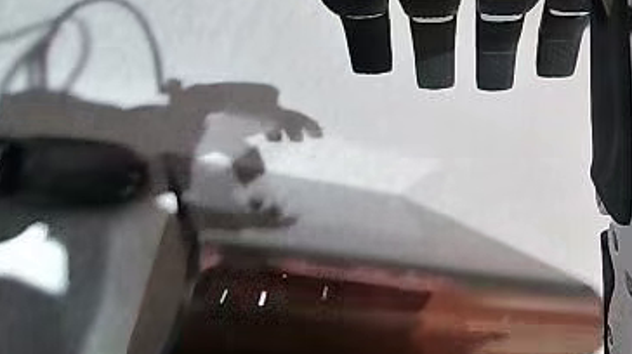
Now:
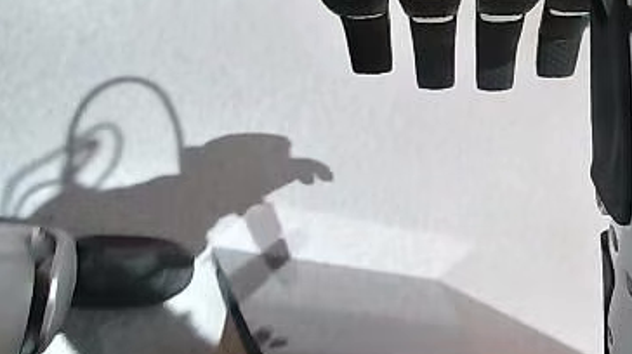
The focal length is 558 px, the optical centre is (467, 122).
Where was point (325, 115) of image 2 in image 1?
[285, 25]
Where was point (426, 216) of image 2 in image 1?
[389, 133]
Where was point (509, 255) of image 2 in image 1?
[473, 175]
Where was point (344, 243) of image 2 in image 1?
[305, 157]
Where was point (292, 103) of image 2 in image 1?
[249, 11]
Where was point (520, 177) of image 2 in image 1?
[486, 99]
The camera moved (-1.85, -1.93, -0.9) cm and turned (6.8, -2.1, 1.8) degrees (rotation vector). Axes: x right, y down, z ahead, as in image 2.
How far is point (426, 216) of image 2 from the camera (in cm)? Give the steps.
Match in image 1: (389, 133)
Lens distortion: small
Without the rotation = (389, 133) rotated by (-6.8, 2.1, -1.8) degrees = (411, 202)
Disparity in x = 411 - 426 = -15 px
Pixels from centre = 411 - 467 = -56 px
Depth = (focal length * move right - pixels from centre * move ahead) / disparity = (558 * (-1.85) - (-56) * (-0.9)) / (-15) = (-1032.3 - 50.4) / (-15) = -1082.7 / (-15) = 72.2 cm
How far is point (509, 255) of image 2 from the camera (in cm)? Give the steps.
Match in image 1: (473, 175)
Lens distortion: small
Without the rotation = (473, 175) rotated by (-6.8, 2.1, -1.8) degrees = (497, 242)
Disparity in y = 242 - 255 = -13 px
Pixels from centre = 242 - 122 = 120 px
Depth = (focal length * move down - pixels from centre * move ahead) / disparity = (558 * (-1.93) - 120 * (-0.9)) / (-13) = (-1076.94 - (-108)) / (-13) = -968.94 / (-13) = 74.5 cm
